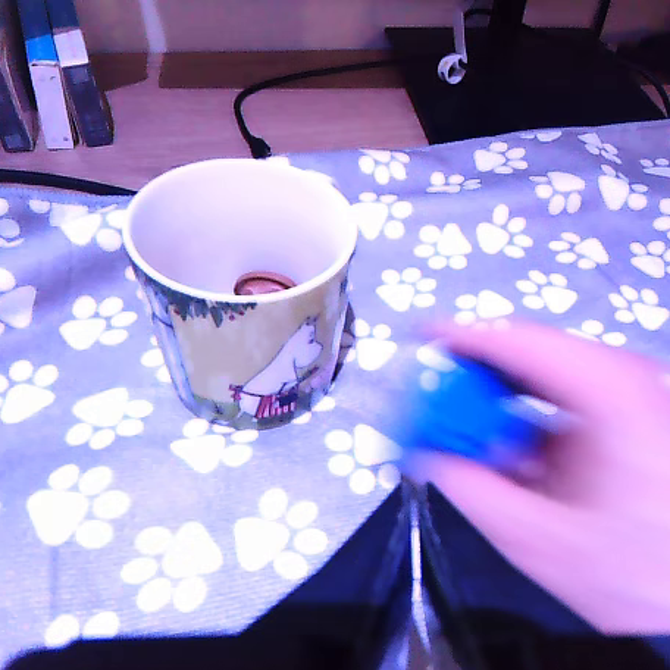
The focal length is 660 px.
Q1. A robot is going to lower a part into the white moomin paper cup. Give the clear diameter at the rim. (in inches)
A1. Approx. 3.1 in

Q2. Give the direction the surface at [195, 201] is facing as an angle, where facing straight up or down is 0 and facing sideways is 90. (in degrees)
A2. Approx. 76 degrees

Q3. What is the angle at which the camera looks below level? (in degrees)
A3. Approx. 46 degrees

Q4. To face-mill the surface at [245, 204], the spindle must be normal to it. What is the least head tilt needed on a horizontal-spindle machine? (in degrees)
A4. Approx. 13 degrees

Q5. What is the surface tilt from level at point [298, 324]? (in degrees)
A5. Approx. 85 degrees

